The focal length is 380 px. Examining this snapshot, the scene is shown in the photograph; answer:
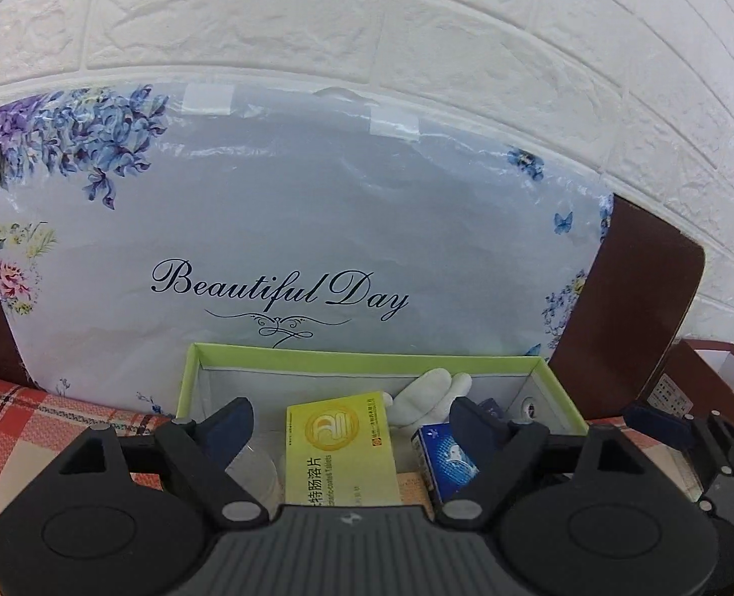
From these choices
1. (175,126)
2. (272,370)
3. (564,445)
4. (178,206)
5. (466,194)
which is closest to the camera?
(564,445)

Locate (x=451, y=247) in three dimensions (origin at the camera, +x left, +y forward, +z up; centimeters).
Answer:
(-5.5, 24.0, 3.3)

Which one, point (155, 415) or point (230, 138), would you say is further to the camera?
point (155, 415)

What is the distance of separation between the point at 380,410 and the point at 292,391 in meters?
0.066

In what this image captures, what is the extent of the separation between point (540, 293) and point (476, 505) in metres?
0.243

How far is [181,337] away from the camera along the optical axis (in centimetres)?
24.2

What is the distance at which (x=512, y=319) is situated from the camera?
0.279 metres

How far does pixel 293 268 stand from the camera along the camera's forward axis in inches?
9.07

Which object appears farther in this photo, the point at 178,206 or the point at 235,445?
the point at 178,206

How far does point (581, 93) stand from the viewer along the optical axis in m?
0.218

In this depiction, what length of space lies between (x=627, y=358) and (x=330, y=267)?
0.341m

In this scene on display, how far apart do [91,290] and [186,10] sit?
0.648 feet

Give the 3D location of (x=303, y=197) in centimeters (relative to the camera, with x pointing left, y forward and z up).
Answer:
(3.6, 20.9, 5.9)

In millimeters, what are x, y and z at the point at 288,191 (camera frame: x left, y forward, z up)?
(45, 206, 62)

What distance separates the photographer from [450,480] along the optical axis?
21.5 cm

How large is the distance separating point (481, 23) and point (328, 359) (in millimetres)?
252

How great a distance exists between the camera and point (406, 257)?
239 mm

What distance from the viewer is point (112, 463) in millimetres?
66

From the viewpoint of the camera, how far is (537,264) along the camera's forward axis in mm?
257

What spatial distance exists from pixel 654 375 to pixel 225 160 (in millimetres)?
564

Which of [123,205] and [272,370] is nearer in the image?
[123,205]

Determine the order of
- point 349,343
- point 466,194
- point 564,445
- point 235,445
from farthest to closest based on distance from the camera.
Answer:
point 349,343
point 466,194
point 235,445
point 564,445

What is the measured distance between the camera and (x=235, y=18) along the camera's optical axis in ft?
0.548
